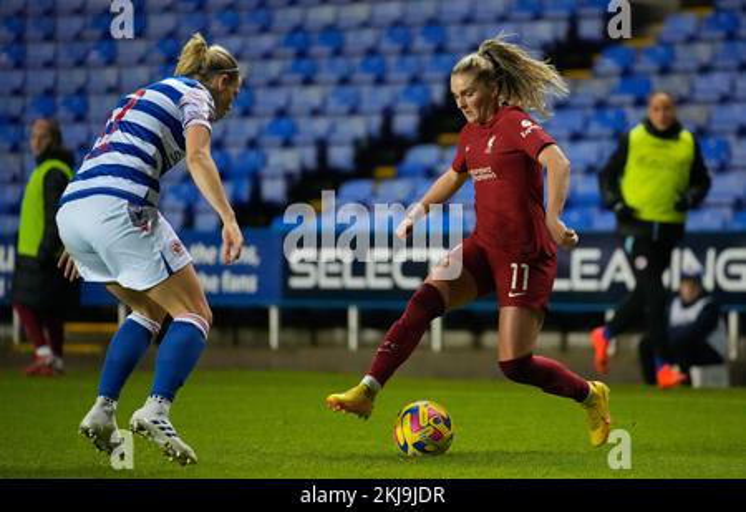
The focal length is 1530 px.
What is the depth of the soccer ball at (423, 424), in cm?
685.4
